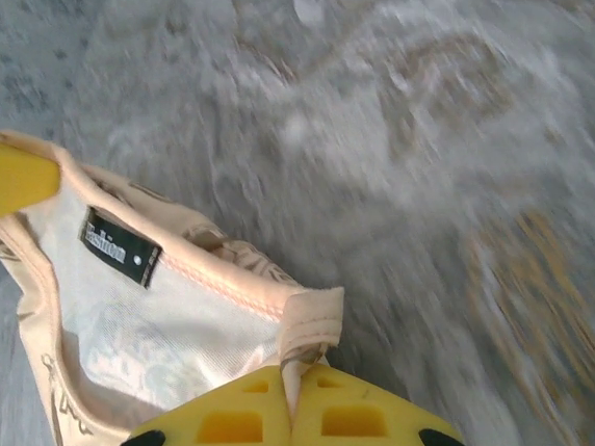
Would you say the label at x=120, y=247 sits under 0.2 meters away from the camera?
Yes

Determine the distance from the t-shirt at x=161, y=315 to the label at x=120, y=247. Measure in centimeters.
~3.3 centimeters

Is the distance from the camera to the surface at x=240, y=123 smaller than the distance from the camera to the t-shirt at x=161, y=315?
No

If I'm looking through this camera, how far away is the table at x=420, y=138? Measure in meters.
~0.146 meters

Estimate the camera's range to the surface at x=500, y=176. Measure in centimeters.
~12.5 centimeters

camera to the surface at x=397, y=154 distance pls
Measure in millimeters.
~150 millimeters

